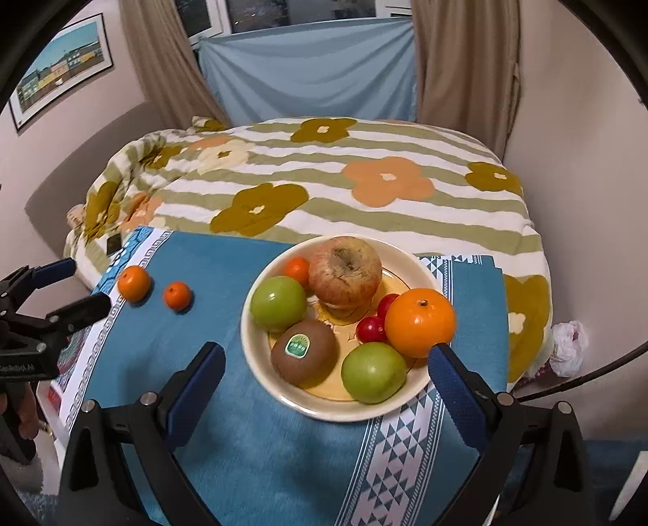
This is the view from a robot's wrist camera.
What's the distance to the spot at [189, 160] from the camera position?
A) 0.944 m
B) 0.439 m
A
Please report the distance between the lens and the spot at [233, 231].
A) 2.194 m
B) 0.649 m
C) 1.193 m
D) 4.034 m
B
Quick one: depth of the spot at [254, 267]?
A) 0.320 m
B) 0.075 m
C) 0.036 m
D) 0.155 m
A
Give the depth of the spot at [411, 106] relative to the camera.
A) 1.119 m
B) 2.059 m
A
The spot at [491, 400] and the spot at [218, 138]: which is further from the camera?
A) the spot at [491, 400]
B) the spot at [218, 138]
B
